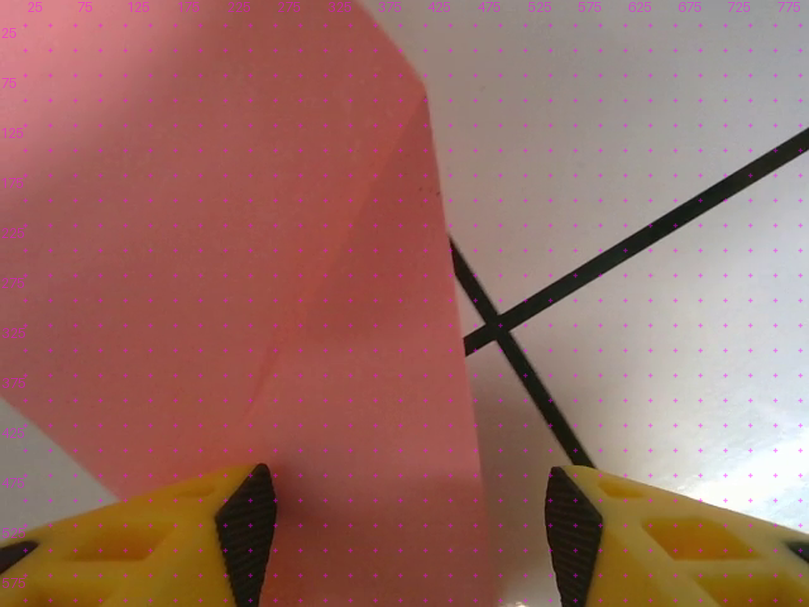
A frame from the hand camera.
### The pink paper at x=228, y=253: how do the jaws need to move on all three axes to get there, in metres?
left: 0.043 metres; up: 0.030 metres; forward: 0.044 metres

